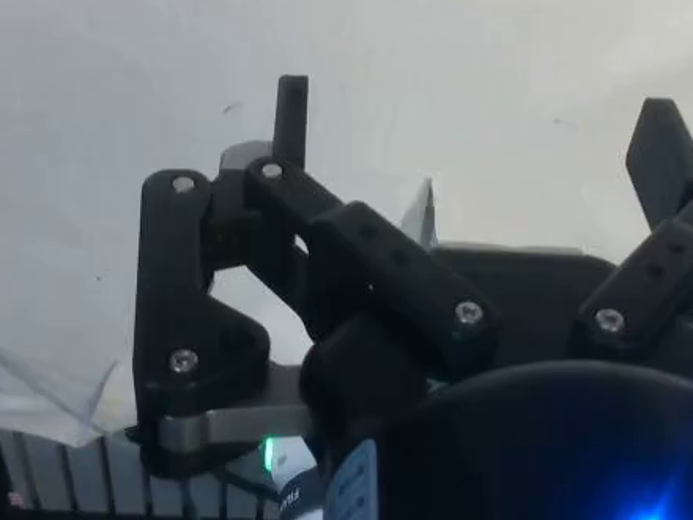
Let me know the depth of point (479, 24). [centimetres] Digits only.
61.2
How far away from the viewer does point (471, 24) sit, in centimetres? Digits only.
61.2
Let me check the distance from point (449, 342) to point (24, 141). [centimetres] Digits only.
61.4
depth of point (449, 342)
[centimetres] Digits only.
13.3
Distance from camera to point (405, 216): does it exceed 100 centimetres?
no
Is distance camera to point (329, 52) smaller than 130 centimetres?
yes
